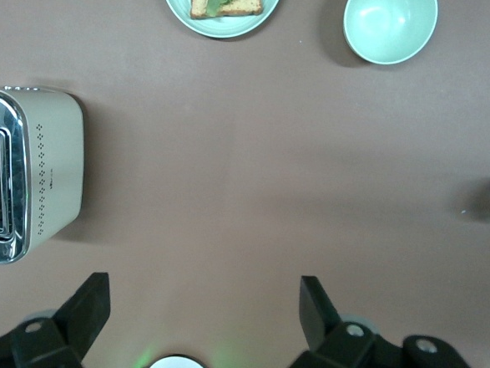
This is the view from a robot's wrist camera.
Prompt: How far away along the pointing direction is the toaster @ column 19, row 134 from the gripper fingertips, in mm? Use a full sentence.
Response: The approach-axis offset between the TCP and the toaster @ column 19, row 134 is 260 millimeters.

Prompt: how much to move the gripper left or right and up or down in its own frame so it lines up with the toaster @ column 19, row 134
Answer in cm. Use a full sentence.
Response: Aligning the claw with the toaster @ column 19, row 134 in the gripper's frame takes 25.7 centimeters to the left and 8.7 centimeters up.

